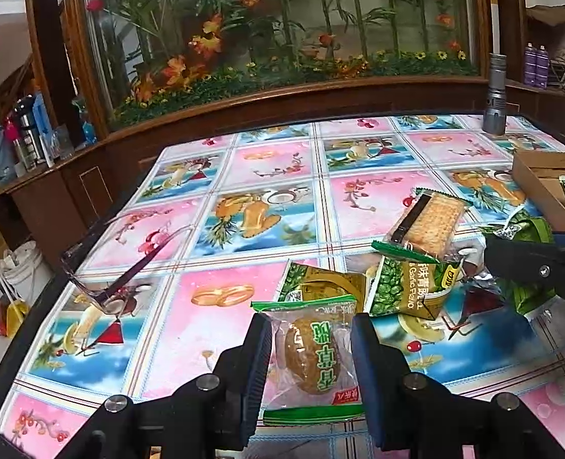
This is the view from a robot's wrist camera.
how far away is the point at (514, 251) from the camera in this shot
Approx. 10.9cm

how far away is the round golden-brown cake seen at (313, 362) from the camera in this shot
Approx. 10.4cm

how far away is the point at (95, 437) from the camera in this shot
Approx. 5.2cm

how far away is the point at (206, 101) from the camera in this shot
Approx. 121.4cm

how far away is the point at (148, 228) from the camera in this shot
Approx. 36.6cm

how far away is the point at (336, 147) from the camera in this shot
Approx. 47.7cm

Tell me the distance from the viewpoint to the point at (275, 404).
Approx. 10.2cm

